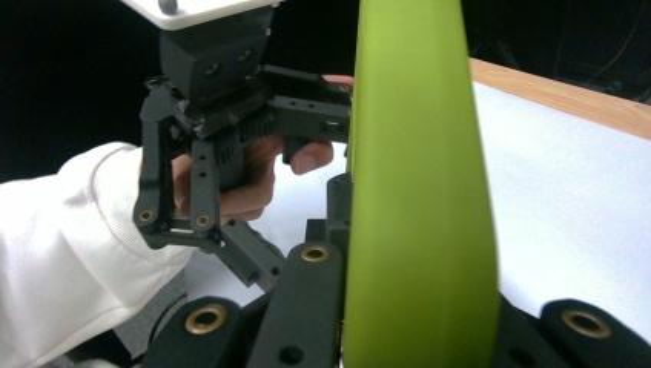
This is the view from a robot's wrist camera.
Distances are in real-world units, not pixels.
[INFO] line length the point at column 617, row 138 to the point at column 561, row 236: 166 mm
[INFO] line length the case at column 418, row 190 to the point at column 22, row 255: 281 mm
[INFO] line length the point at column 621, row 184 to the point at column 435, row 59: 366 mm
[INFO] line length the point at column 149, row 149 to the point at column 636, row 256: 352 mm
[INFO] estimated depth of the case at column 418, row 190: 51 mm
